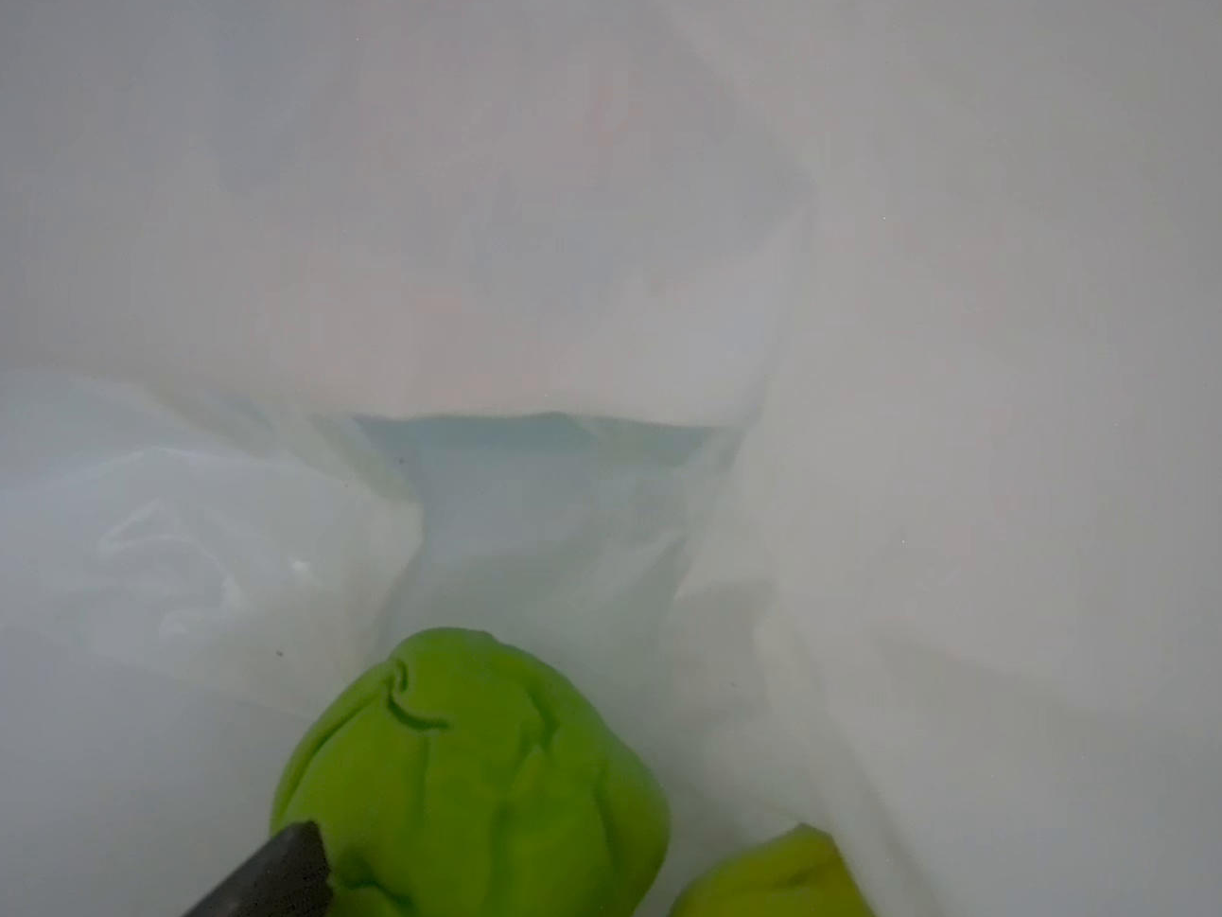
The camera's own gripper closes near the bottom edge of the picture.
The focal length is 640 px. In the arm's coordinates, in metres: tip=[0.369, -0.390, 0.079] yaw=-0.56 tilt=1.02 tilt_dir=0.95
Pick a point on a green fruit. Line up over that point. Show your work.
Green fruit: pixel (484, 837)
Where the gripper would land: (618, 878)
Error right in the image ≈ -0.022 m
Error up in the image ≈ 0.004 m
Image right, in the arm's axes = (cos(yaw), sin(yaw)) = (cos(-0.56), sin(-0.56)) = (0.847, -0.531)
Image up, in the arm's axes = (-sin(yaw), cos(yaw)) = (0.531, 0.847)
Move = error right · image right + error up · image up = -0.022 · (0.847, -0.531) + 0.004 · (0.531, 0.847) = (-0.017, 0.015) m
Target = tip + move = (0.369, -0.390) + (-0.017, 0.015) = (0.352, -0.375) m
Length of the move = √((-0.017)² + 0.015²) = 0.023 m
Lined up already (within 0.02 m)? 0.023 ≥ 0.02, so no
